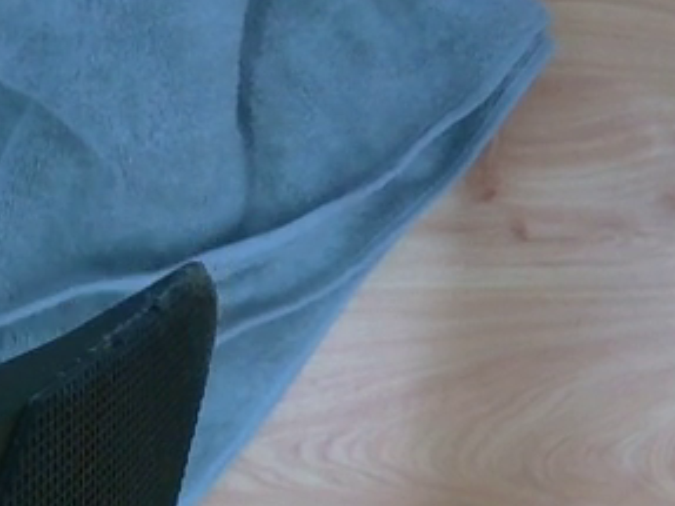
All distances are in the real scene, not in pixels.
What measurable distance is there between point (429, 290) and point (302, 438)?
77 millimetres

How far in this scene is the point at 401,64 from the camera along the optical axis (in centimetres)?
31.7

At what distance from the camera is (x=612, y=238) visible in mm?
350

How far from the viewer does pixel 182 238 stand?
32.2 cm

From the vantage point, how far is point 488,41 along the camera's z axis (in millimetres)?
312

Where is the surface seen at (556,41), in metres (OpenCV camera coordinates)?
(0.084, -0.081, 0.341)

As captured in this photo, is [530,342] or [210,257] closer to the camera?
[210,257]

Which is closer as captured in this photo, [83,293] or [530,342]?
[83,293]

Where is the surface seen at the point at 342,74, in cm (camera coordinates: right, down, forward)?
(0.2, -6.2, 31.7)

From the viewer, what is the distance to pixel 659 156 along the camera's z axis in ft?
1.127

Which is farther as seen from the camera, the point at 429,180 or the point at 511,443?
the point at 511,443

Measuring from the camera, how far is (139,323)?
0.394ft

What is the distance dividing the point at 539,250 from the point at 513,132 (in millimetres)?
47

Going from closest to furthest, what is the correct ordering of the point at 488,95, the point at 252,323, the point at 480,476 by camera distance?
the point at 488,95 < the point at 252,323 < the point at 480,476

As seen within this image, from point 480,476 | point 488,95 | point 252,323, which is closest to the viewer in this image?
point 488,95

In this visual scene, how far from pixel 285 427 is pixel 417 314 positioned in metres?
0.068

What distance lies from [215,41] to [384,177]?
0.073 metres

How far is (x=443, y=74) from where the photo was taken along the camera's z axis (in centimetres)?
31.7

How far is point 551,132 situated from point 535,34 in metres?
0.047

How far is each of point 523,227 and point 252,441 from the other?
13.5 centimetres

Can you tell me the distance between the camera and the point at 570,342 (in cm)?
35.8

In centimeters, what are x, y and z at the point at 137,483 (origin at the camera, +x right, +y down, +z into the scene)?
(-2.4, 2.8, 12.0)

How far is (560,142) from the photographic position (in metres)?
0.347
